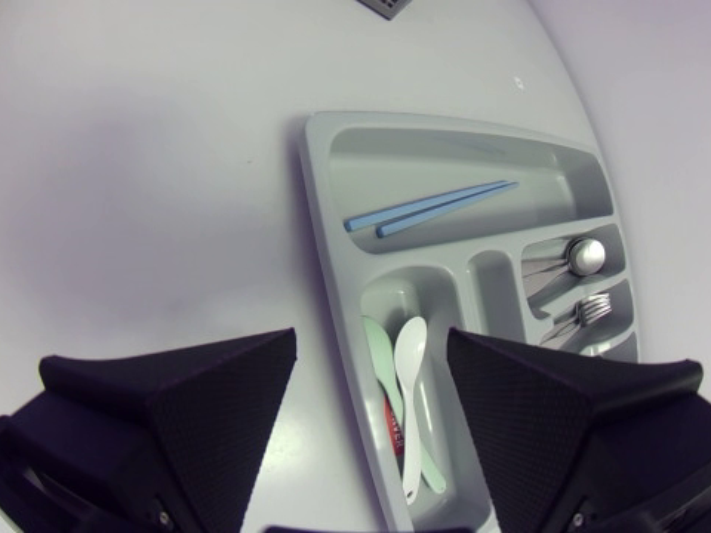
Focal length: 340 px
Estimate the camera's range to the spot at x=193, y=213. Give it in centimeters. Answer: Around 16.0 centimeters
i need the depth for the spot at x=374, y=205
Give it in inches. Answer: Around 8.3 inches
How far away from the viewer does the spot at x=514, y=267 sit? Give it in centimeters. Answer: Around 20.0 centimeters
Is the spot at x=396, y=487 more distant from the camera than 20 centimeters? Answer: No
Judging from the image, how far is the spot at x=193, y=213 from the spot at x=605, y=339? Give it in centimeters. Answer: Around 38.0 centimeters
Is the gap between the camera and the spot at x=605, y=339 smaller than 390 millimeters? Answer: Yes
